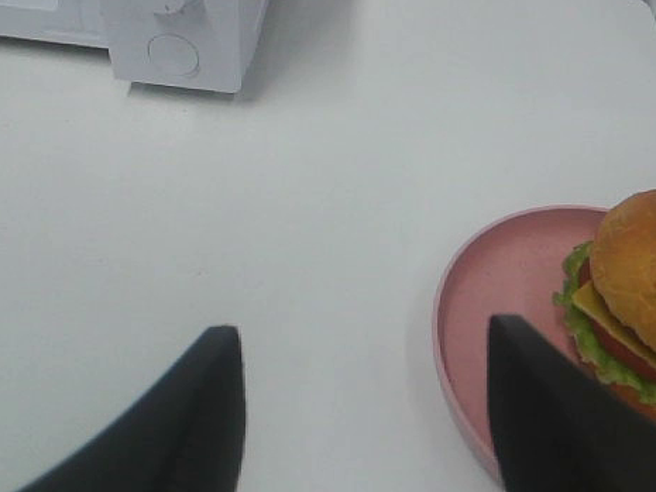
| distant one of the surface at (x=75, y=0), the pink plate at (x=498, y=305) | surface at (x=75, y=0) |
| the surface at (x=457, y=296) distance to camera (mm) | 414 |
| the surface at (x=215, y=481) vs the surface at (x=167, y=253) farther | surface at (x=167, y=253) |
